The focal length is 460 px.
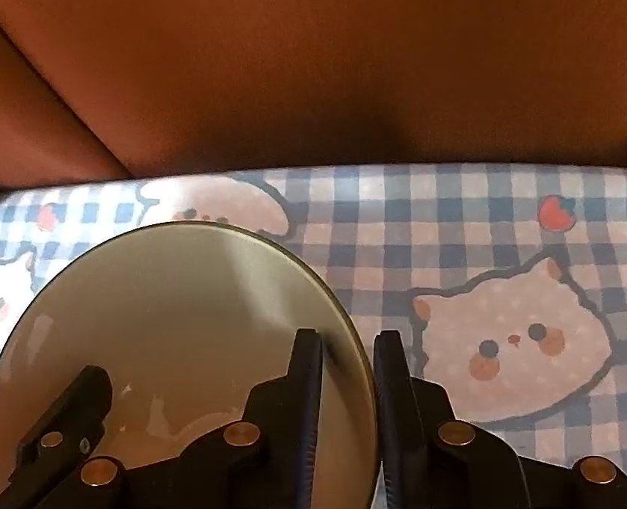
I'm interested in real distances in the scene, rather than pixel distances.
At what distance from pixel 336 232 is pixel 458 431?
181mm

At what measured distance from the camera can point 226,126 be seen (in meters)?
0.26

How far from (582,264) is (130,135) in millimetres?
274

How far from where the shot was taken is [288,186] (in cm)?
27.2

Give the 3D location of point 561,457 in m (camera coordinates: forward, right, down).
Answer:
(0.172, 0.110, 0.094)

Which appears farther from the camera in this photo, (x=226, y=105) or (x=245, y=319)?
(x=226, y=105)

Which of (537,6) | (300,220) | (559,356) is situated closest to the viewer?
(537,6)

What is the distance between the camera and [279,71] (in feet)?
0.70

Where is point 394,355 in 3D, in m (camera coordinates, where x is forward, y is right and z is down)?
(0.104, 0.018, 0.023)

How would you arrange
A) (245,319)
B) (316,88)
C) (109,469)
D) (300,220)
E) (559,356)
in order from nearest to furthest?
1. (109,469)
2. (245,319)
3. (559,356)
4. (316,88)
5. (300,220)

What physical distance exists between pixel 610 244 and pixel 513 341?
0.280ft

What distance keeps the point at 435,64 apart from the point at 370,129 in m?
0.06

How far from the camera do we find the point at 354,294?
23.2cm

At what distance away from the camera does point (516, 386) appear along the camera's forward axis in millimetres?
193

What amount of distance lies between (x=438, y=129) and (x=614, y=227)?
118 millimetres

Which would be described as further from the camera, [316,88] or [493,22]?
[316,88]

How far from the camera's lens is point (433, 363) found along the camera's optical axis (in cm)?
20.7

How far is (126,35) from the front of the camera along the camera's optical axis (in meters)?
0.19

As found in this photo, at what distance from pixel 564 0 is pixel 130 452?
0.25 m

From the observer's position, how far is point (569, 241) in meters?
0.22

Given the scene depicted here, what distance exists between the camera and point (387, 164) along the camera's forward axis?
0.27 m

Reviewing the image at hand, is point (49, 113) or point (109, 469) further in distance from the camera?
point (49, 113)

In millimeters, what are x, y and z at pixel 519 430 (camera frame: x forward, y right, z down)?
(183, 92, 81)
